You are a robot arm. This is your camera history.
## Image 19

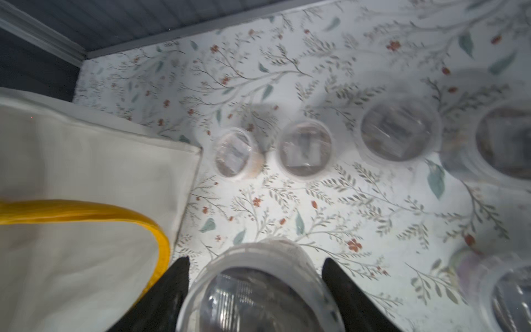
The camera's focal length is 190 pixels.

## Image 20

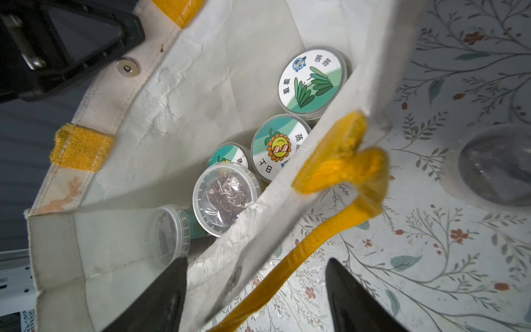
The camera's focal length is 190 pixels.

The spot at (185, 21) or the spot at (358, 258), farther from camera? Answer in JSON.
{"result": "spot at (358, 258)"}

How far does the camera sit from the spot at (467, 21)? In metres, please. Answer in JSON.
{"result_m": 0.229}

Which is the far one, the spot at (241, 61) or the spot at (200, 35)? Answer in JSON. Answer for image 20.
{"result": "spot at (241, 61)"}

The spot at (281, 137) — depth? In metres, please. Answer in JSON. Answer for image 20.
{"result_m": 0.209}

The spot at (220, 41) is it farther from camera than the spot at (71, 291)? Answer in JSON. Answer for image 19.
{"result": true}

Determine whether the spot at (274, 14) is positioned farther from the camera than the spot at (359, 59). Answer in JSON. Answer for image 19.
{"result": true}

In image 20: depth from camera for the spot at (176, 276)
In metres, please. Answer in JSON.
{"result_m": 0.082}

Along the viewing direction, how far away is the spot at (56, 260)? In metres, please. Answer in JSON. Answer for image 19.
{"result_m": 0.187}

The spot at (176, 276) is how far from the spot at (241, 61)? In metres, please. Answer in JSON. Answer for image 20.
{"result_m": 0.200}

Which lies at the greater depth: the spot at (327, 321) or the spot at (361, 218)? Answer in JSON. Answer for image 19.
{"result": "spot at (361, 218)"}

